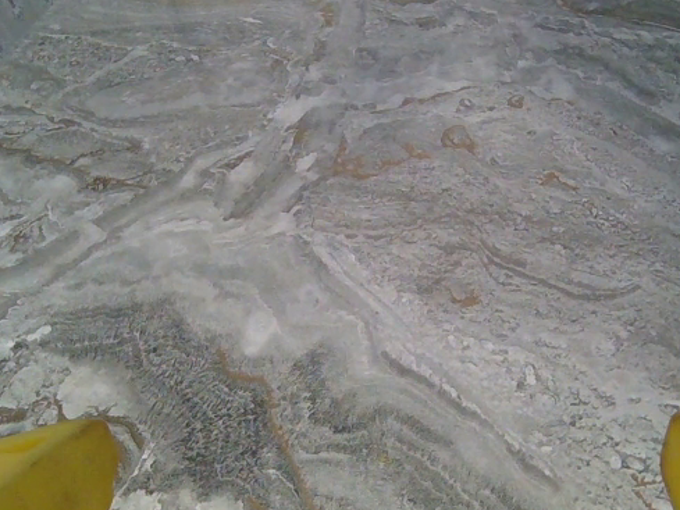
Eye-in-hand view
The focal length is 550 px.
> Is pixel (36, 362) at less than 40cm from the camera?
yes
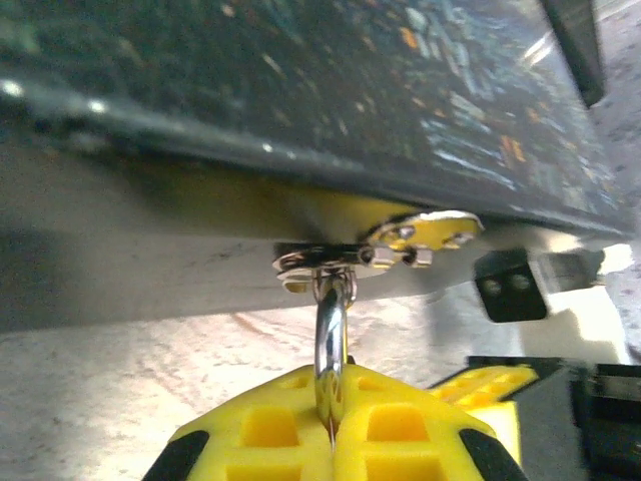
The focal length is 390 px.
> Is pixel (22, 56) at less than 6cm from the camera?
yes
